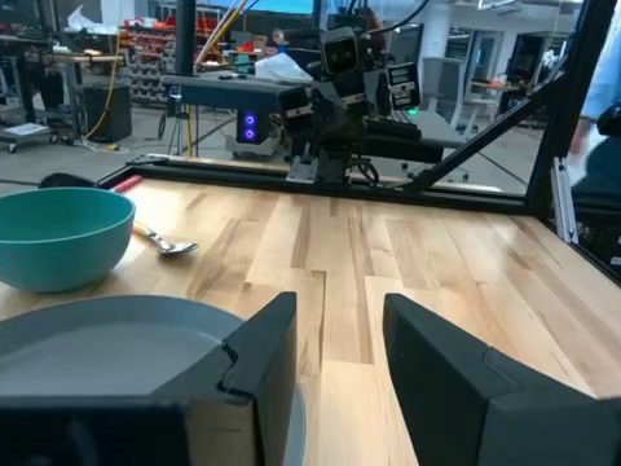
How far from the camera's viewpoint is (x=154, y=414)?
0.113ft

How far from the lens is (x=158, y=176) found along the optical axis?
623 millimetres

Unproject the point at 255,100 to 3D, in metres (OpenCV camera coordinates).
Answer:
(-0.104, -0.251, 0.793)

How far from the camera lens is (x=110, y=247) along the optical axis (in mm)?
358

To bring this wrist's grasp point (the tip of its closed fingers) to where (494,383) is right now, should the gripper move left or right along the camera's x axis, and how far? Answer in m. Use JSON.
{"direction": "right", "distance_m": 0.019}

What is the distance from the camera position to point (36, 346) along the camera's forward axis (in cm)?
28.1

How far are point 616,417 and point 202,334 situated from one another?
0.968 feet

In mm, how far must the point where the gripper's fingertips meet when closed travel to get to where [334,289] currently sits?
266

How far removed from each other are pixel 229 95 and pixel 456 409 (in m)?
0.790

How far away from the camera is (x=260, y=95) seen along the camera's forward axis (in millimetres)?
790

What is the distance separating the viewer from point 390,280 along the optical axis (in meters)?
0.403

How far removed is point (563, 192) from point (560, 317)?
13.46 inches

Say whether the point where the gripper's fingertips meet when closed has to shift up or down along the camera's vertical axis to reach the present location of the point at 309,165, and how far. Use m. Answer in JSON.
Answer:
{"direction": "up", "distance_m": 0.125}

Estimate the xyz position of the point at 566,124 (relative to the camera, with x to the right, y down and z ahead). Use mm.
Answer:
(394, -167, 649)

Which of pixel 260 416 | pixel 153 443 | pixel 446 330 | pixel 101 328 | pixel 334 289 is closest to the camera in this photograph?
pixel 153 443

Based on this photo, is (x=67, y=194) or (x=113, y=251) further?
(x=67, y=194)

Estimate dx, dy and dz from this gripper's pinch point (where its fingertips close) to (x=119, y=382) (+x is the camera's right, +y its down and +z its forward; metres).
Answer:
(-0.130, 0.075, 0.153)

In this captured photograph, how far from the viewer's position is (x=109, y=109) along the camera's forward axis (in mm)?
3488

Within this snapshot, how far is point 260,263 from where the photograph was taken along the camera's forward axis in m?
0.407

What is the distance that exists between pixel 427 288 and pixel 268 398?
14.06 inches

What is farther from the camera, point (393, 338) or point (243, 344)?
point (393, 338)

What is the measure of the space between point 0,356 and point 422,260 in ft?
1.211

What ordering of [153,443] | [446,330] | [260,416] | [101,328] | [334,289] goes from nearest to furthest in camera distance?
[153,443], [260,416], [446,330], [101,328], [334,289]

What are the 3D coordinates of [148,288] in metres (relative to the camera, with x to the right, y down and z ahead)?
(-0.141, 0.048, 0.360)

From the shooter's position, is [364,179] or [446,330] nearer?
[446,330]

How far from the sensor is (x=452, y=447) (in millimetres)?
68
